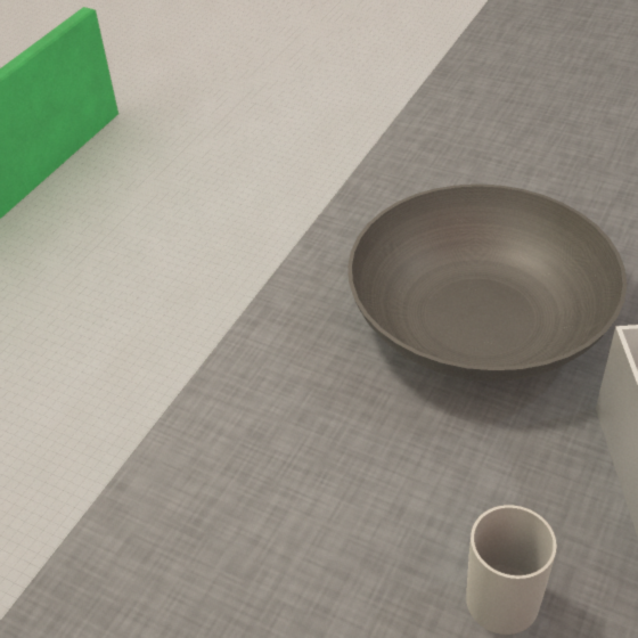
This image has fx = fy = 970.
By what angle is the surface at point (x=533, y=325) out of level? 4 degrees
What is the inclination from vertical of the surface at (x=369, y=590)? 90 degrees
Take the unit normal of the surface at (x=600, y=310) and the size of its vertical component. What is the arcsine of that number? 37 degrees
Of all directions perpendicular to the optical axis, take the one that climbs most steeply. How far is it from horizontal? 45 degrees
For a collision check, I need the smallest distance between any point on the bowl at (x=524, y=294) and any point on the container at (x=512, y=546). 113 mm
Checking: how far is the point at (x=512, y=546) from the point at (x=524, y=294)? 240 mm
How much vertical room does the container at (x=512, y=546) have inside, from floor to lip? 59 mm
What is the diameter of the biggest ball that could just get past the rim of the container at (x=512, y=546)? 42 mm
